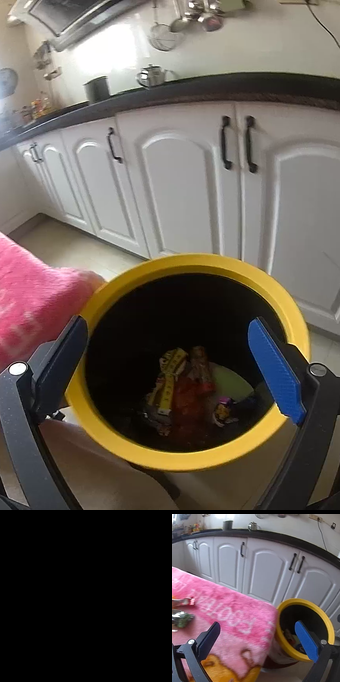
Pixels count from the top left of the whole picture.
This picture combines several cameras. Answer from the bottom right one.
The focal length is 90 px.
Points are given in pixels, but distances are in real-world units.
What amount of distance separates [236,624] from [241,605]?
0.06 metres

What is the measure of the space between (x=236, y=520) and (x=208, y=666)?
5.057ft

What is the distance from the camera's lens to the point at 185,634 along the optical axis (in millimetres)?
145

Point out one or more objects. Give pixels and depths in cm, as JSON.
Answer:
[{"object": "black counter", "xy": [271, 535], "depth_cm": 49.0}, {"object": "pink blanket", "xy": [230, 607], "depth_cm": 23.1}, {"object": "yellow-rimmed bin", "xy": [329, 622], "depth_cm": 29.0}, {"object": "red wrapper", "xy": [180, 602], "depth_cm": 18.9}, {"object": "crumpled dark green wrapper", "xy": [180, 618], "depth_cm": 15.1}]

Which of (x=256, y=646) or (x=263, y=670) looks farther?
(x=263, y=670)

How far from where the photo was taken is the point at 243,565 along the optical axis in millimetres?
743

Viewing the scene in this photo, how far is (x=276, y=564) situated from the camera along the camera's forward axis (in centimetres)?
61.0

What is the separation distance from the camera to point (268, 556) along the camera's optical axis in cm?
60.4

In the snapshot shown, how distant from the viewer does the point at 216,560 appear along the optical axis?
0.84 metres

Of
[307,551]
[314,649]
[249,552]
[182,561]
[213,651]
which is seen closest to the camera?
[314,649]

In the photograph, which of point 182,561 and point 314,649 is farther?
point 182,561

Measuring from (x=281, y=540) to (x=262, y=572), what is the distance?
29.4cm

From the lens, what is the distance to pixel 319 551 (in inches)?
15.84

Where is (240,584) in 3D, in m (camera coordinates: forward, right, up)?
(0.875, -0.146, 0.129)

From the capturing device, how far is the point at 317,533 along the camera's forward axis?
0.67 meters

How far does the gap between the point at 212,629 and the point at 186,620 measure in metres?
0.13

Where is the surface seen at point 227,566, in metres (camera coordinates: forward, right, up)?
(0.818, -0.273, 0.307)

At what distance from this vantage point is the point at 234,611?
0.22 metres
